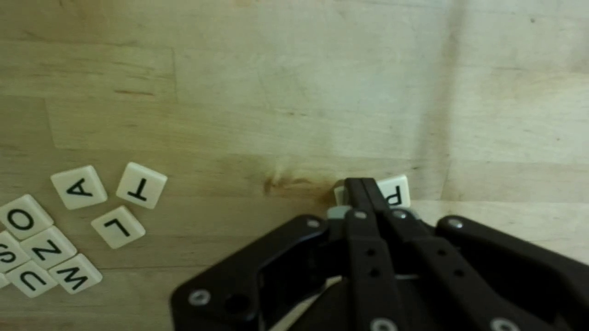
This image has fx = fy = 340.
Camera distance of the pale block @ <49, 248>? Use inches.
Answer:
Approx. 6.6 in.
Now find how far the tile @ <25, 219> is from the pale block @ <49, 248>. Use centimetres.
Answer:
Approx. 1.8 cm.
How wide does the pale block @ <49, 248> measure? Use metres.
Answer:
Approx. 0.020 m.
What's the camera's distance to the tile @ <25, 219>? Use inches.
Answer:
Approx. 6.3 in.
